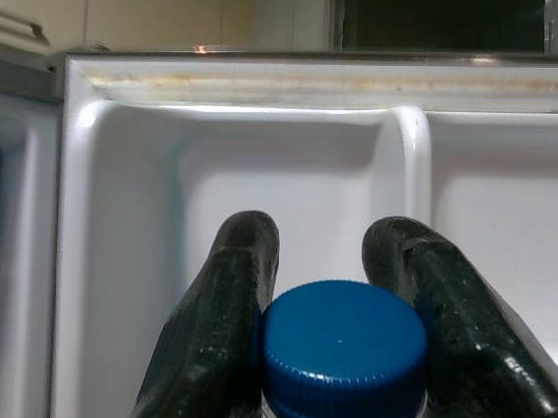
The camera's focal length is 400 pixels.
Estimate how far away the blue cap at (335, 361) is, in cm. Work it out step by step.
Actual size ≈ 2.4 cm
Edge pixels: (264, 361), (424, 361)
Apparent size = 424 − 264 = 160 px
Distance from the camera = focal length × actual size ÷ apparent size = 400 × 2.4 ÷ 160 = 6.0 cm
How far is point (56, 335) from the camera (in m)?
0.185
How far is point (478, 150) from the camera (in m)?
0.199
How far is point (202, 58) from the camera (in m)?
0.217
